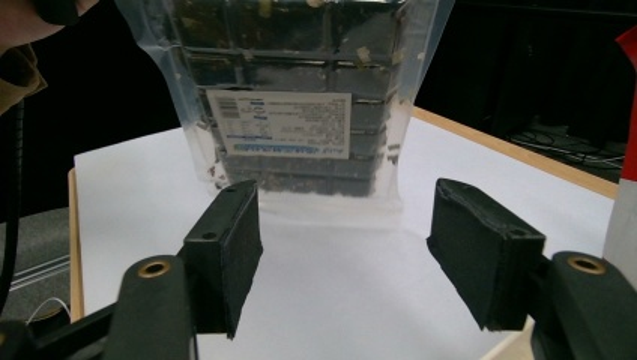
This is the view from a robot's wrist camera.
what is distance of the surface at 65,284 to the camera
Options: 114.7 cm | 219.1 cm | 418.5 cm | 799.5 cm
114.7 cm
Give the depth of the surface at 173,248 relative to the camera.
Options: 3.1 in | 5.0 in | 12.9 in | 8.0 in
12.9 in
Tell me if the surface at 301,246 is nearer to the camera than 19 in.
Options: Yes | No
Yes
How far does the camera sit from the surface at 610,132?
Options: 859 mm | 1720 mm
1720 mm
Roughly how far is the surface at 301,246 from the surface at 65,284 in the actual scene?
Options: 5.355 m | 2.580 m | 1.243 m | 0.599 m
1.243 m
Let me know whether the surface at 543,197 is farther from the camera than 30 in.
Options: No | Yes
No
